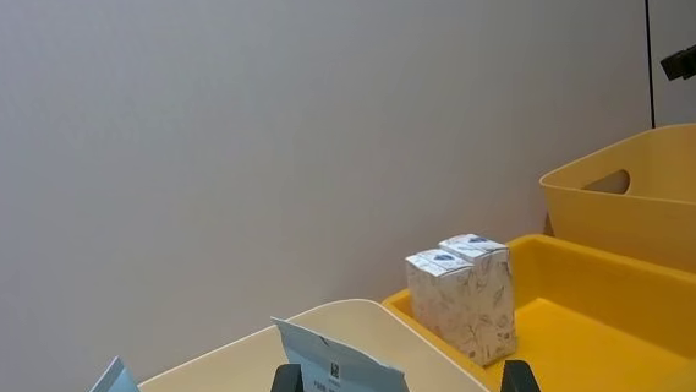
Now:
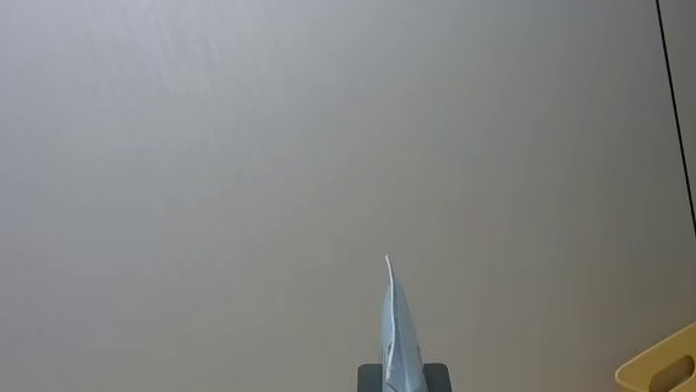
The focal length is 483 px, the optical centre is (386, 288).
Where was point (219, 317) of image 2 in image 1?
[75, 67]
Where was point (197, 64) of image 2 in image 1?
out of view
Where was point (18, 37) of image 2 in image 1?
out of view
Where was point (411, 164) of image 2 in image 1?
out of view
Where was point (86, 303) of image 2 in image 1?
out of view
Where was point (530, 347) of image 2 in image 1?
[447, 141]
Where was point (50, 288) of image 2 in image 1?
out of view
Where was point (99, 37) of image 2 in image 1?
out of view
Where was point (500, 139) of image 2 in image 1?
out of view
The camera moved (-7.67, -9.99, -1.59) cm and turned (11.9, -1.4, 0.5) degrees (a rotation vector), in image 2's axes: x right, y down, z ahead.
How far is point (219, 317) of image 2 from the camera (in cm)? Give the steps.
Match in image 1: (75, 67)
Lens distortion: small
Corrected for the turn = (75, 67) rotated by (-11.9, 1.4, -0.5) degrees = (110, 184)
Disparity in y = 184 − 317 = -133 px
Pixels from centre = 184 − 288 = -104 px
Depth = (focal length × move down − pixels from centre × move ahead) ÷ disparity = (483 × (-9.99) − (-104) × (-1.59)) ÷ (-133) = (-4825.17 − 165.36) ÷ (-133) = -4990.53 ÷ (-133) = 37.5 cm
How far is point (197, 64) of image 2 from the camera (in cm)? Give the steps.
Match in image 1: out of view, so can't triangulate
Depth ≈ 35.0 cm
